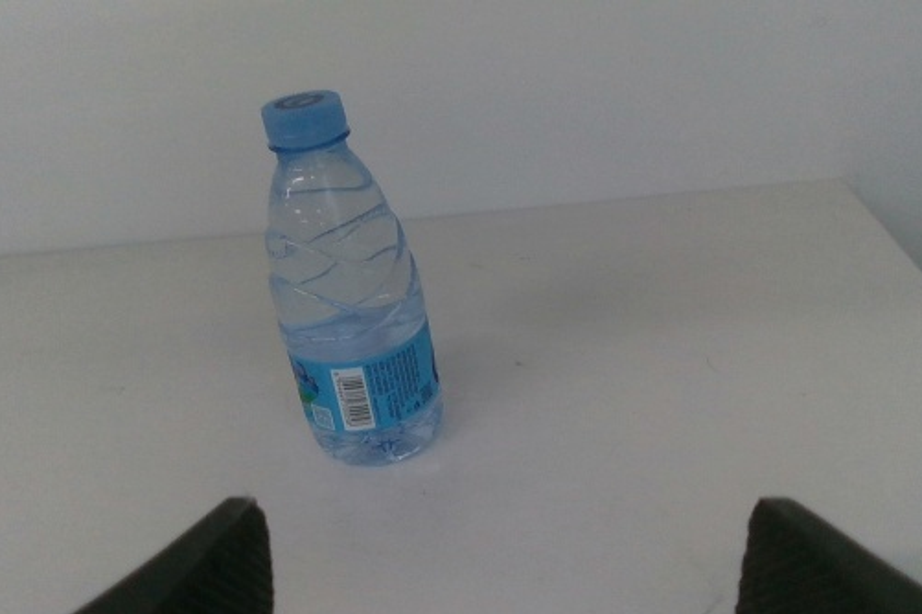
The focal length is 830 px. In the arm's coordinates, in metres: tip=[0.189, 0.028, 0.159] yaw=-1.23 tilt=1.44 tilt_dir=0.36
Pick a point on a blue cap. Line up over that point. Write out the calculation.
Blue cap: at (306, 125)
Spot straight below the gripper: below the image
Error right in the image ≈ -0.067 m
Error up in the image ≈ 0.224 m
Image right, in the arm's axes = (cos(yaw), sin(yaw)) = (cos(-1.23), sin(-1.23)) = (0.334, -0.942)
Image up, in the arm's axes = (-sin(yaw), cos(yaw)) = (0.942, 0.334)
Move = error right · image right + error up · image up = -0.067 · (0.334, -0.942) + 0.224 · (0.942, 0.334) = (0.189, 0.138) m
Goal = tip + move = (0.189, 0.028) + (0.189, 0.138) = (0.378, 0.166) m
Distance to move = √(0.189² + 0.138²) = 0.234 m
Lined up before moving (within 0.02 m)? 0.234 ≥ 0.02, so no
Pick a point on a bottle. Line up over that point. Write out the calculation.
Bottle: at (346, 291)
Spot straight below the gripper: below the image
Error right in the image ≈ -0.064 m
Error up in the image ≈ 0.219 m
Image right, in the arm's axes = (cos(yaw), sin(yaw)) = (cos(-1.23), sin(-1.23)) = (0.334, -0.942)
Image up, in the arm's axes = (-sin(yaw), cos(yaw)) = (0.942, 0.334)
Move = error right · image right + error up · image up = -0.064 · (0.334, -0.942) + 0.219 · (0.942, 0.334) = (0.185, 0.133) m
Goal = tip + move = (0.189, 0.028) + (0.185, 0.133) = (0.374, 0.161) m
Distance to move = √(0.185² + 0.133²) = 0.228 m
Lined up before moving (within 0.02 m)? 0.228 ≥ 0.02, so no
